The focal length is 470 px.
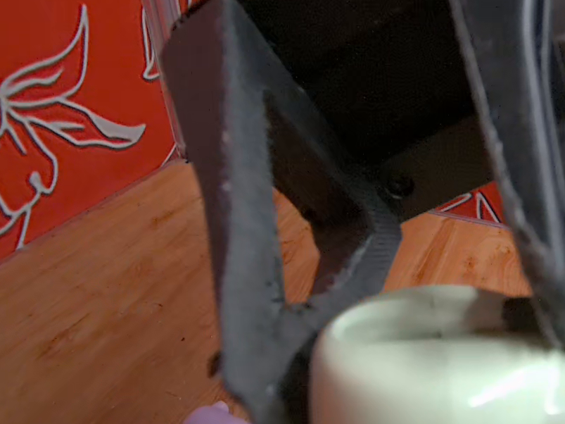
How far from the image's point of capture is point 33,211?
2.361 ft

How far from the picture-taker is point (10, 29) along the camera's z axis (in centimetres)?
67.7

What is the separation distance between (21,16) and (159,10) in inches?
7.71

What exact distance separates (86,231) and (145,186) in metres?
0.118

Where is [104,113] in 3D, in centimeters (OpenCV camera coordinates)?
(-22.6, -12.0, 79.0)

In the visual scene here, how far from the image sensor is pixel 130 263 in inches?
25.27

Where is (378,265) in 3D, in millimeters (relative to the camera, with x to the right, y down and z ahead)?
(25, 13, 125)

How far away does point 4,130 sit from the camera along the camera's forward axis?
681 millimetres

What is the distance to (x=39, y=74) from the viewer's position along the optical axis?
2.329 feet

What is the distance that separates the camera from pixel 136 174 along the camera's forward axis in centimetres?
84.9

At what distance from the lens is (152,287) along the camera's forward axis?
1.959 ft

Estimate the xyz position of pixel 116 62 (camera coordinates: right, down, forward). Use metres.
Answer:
(-0.210, -0.188, 0.797)

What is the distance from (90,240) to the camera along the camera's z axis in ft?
2.280

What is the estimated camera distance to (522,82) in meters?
0.066

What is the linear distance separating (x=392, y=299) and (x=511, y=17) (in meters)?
0.047
